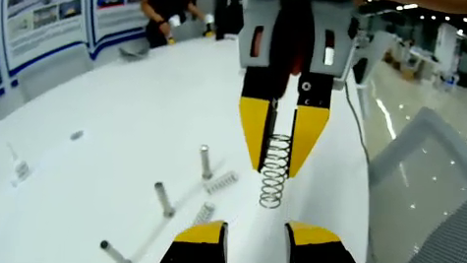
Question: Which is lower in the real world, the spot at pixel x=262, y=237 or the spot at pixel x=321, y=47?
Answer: The one that's lower is the spot at pixel x=262, y=237.

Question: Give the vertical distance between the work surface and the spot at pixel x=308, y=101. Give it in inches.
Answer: Measured up from the work surface, the spot at pixel x=308, y=101 is at 7.3 inches.

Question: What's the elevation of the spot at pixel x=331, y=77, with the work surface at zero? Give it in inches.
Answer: The spot at pixel x=331, y=77 is 7.9 inches above the work surface.

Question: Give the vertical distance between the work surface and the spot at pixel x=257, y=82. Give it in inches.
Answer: Relative to the work surface, the height of the spot at pixel x=257, y=82 is 7.4 inches.

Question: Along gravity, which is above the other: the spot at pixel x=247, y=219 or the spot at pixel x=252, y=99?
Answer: Of the spot at pixel x=247, y=219 and the spot at pixel x=252, y=99, the spot at pixel x=252, y=99 is higher.

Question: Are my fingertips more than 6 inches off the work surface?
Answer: No

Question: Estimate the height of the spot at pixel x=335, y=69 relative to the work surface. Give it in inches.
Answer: Measured up from the work surface, the spot at pixel x=335, y=69 is at 8.0 inches.

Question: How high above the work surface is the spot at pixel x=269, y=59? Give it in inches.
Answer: The spot at pixel x=269, y=59 is 8.0 inches above the work surface.

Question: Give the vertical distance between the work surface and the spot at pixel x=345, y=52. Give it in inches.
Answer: Relative to the work surface, the height of the spot at pixel x=345, y=52 is 8.5 inches.

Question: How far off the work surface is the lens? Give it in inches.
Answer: The lens's height over the work surface is 9.2 inches.

